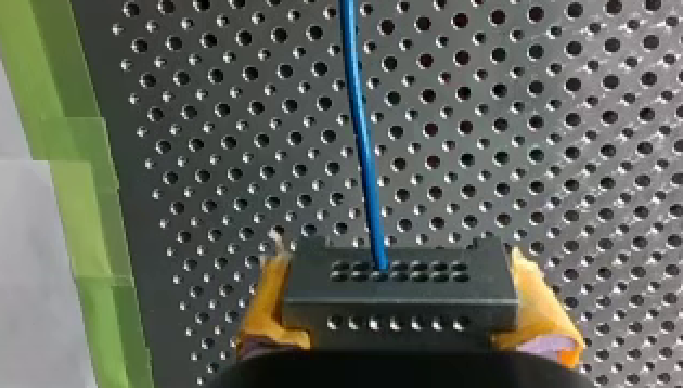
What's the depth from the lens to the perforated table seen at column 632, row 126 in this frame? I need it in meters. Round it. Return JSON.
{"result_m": 0.36}
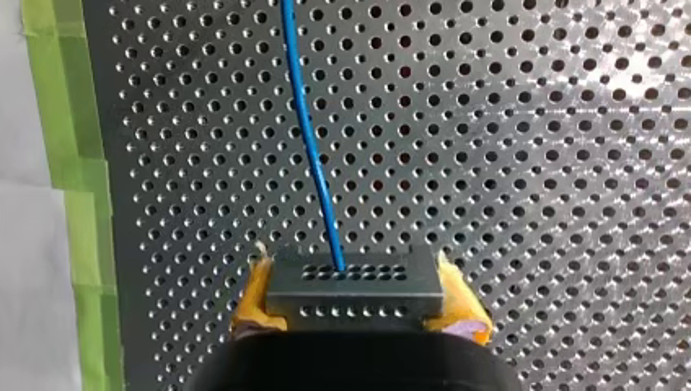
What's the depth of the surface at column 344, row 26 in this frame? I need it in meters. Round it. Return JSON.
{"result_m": 0.34}
